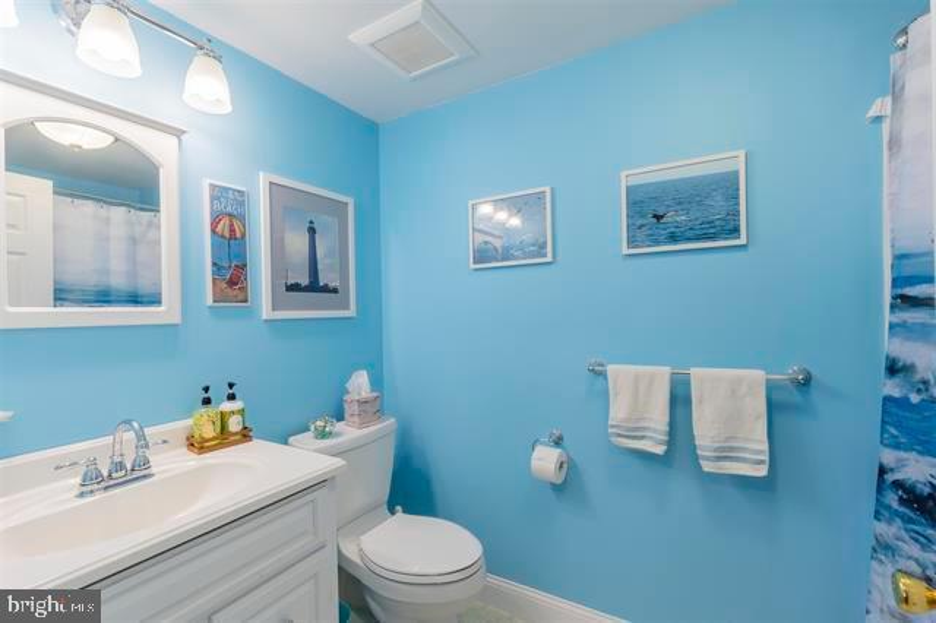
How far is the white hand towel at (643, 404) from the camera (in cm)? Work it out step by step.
Endpoints: (638, 365), (638, 451)
Actual size ≈ 30.9 cm
Size in the image = 451 − 365 = 86 px
Focal length ≈ 400 px
Distance from the camera = focal length × actual size ÷ size in the image = 400 × 30.9 ÷ 86 = 143.7 cm
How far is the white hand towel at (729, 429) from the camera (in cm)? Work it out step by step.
Endpoints: (729, 369), (729, 474)
Actual size ≈ 34.3 cm
Size in the image = 474 − 369 = 105 px
Distance from the camera = focal length × actual size ÷ size in the image = 400 × 34.3 ÷ 105 = 130.7 cm
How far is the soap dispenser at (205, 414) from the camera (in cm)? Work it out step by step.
Endpoints: (207, 384), (199, 444)
Actual size ≈ 19.4 cm
Size in the image = √((207 − 199)² + (444 − 384)²) = 61 px
Distance from the camera = focal length × actual size ÷ size in the image = 400 × 19.4 ÷ 61 = 127.2 cm
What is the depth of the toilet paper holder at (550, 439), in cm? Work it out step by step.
Endpoints: (531, 444), (563, 441)
Actual size ≈ 13.3 cm
Size in the image = √((563 − 531)² + (444 − 441)²) = 32 px
Distance from the camera = focal length × actual size ÷ size in the image = 400 × 13.3 ÷ 32 = 166.2 cm
